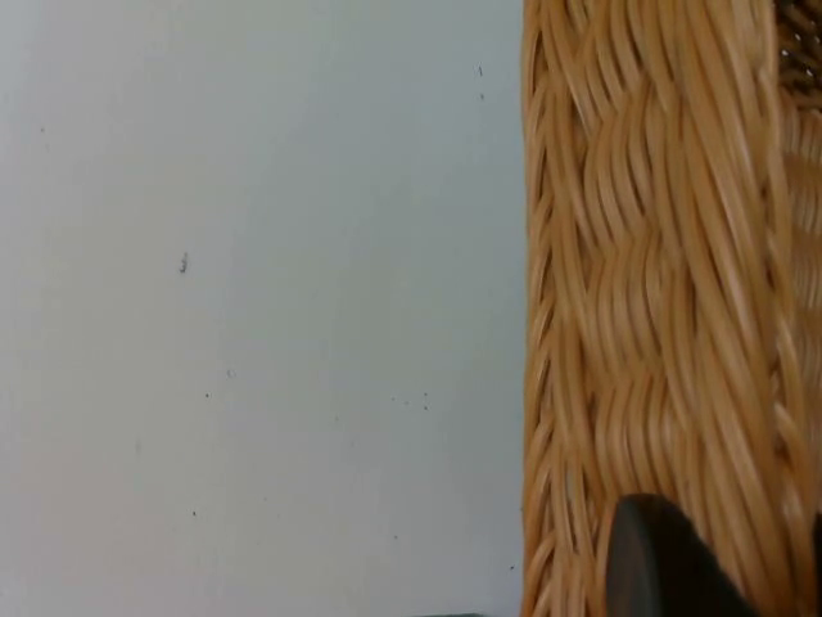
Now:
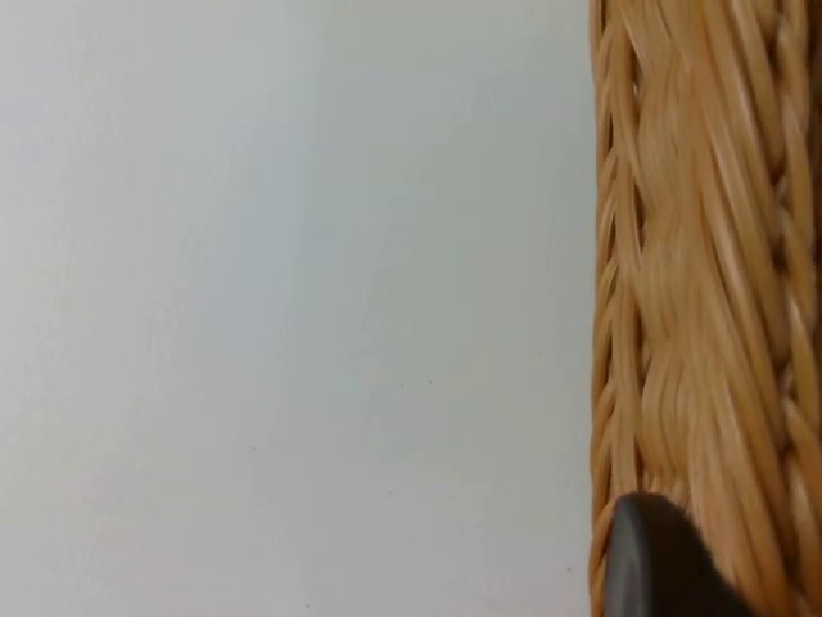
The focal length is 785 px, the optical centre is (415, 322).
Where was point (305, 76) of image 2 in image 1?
out of view
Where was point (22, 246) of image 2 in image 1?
out of view
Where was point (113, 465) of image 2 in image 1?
out of view
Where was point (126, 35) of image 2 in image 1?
out of view
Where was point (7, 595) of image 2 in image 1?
out of view
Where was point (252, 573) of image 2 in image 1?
out of view
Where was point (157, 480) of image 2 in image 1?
out of view
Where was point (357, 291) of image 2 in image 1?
out of view
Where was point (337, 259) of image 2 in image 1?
out of view
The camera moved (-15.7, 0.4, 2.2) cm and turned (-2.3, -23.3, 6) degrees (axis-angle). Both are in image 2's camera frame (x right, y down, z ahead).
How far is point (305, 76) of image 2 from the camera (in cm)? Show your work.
In image 1: out of view, so can't triangulate
Depth ≈ 20.5 cm
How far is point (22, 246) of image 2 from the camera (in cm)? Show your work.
In image 1: out of view, so can't triangulate
Depth ≈ 18.7 cm
